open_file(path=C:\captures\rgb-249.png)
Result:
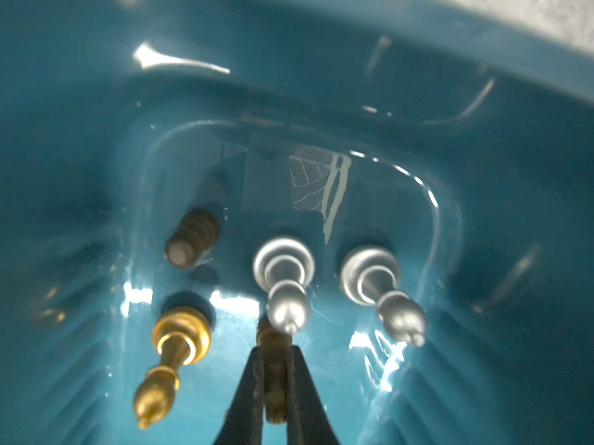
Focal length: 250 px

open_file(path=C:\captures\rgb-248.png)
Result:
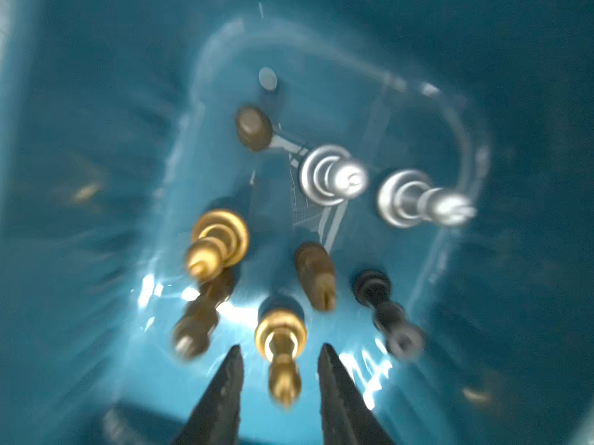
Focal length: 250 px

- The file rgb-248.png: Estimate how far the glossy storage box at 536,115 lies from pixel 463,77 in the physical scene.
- 2.9 cm
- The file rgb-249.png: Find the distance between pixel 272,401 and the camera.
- 7.0 cm
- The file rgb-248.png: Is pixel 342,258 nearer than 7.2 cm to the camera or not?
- no
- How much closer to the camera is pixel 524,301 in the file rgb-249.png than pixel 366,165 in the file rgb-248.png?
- 2.8 cm
